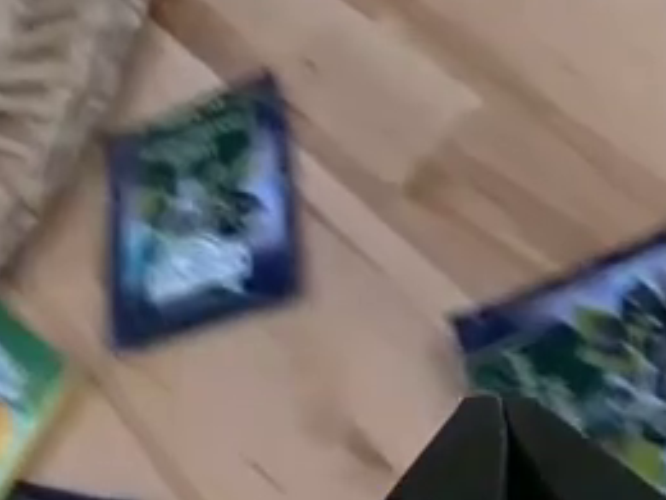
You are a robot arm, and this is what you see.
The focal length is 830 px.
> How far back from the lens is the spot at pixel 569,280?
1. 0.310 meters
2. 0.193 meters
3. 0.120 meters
2. 0.193 meters
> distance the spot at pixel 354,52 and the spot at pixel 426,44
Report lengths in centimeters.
2.3 centimeters
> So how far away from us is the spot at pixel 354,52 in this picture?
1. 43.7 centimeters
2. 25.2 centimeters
2. 25.2 centimeters
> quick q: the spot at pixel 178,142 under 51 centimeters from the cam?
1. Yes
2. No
1. Yes
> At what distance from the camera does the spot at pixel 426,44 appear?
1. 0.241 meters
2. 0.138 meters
1. 0.241 meters
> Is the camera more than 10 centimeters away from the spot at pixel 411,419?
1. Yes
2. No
1. Yes
